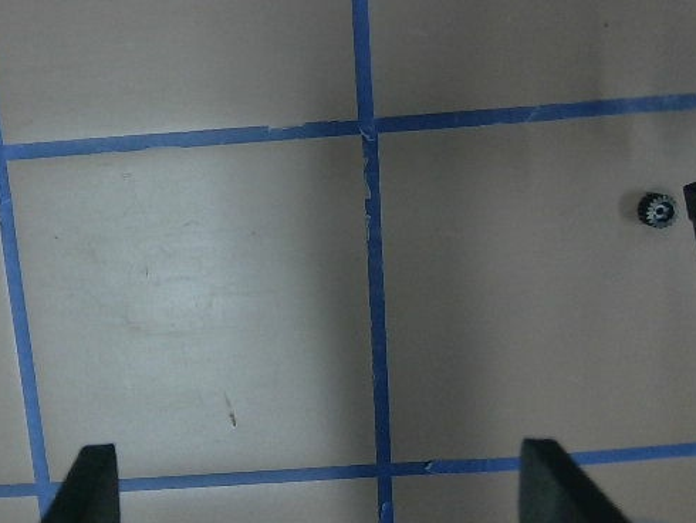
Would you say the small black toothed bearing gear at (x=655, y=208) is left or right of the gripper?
right

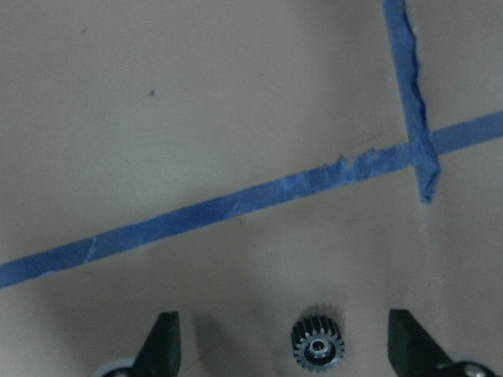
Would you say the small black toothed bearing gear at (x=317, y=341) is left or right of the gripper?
right

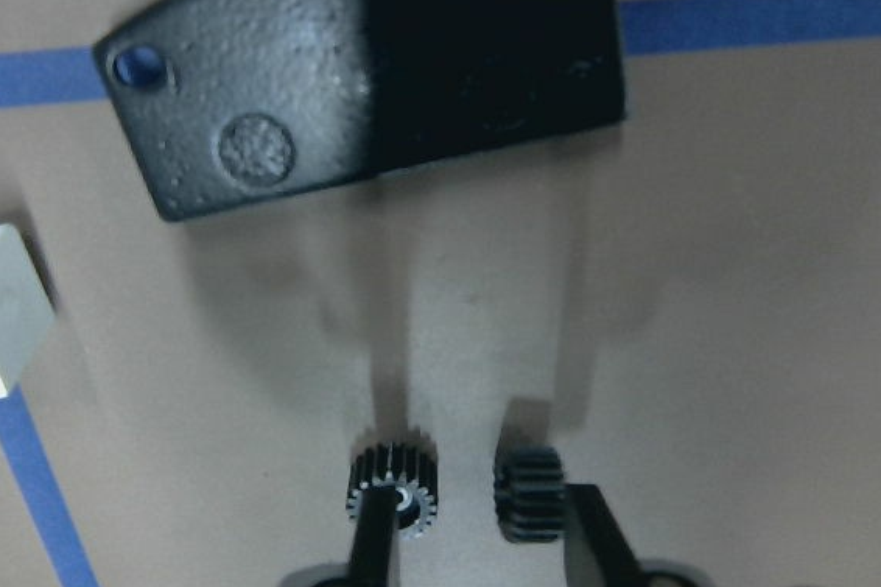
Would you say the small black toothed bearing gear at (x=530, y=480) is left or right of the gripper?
right

